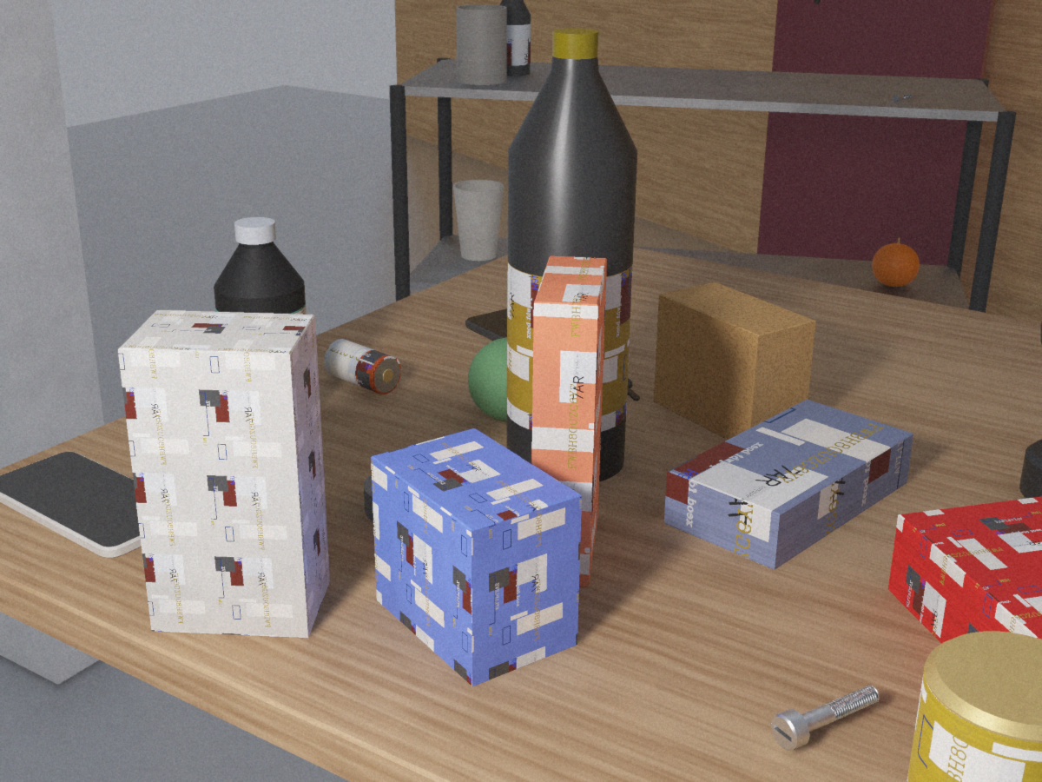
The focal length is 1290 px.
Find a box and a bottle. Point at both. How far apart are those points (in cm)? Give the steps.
Box: pixel (787, 481), depth ≈ 84.6 cm
Bottle: pixel (570, 217), depth ≈ 85.1 cm
Difference in the image plane ≈ 22.4 cm
Depth difference = 85.1 - 84.6 = 0.5 cm
Total distance = √(difference in the image plane² + depth difference²) = √(22.4² + 0.5²) = 22.4 cm
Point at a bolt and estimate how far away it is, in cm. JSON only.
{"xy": [800, 725], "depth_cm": 64.9}
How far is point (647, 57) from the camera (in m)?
4.240
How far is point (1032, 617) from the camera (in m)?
0.675
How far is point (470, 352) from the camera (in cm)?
117.2
